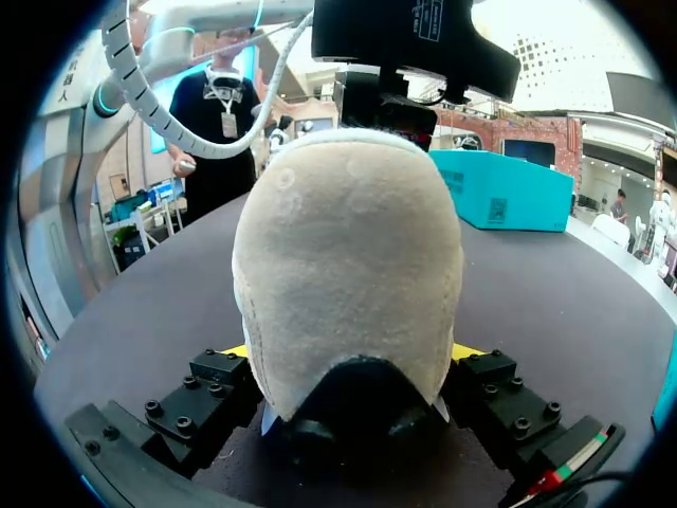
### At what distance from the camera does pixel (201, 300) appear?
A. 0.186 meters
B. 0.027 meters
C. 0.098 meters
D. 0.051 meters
A

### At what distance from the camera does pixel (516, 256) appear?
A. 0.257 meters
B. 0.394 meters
A

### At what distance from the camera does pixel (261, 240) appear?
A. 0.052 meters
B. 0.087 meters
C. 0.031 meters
A

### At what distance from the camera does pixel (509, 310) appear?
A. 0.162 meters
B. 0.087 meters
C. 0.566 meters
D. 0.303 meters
A

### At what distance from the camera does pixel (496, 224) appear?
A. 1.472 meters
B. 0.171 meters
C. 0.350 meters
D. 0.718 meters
C

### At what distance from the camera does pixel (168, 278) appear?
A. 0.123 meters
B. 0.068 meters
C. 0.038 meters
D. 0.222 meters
D

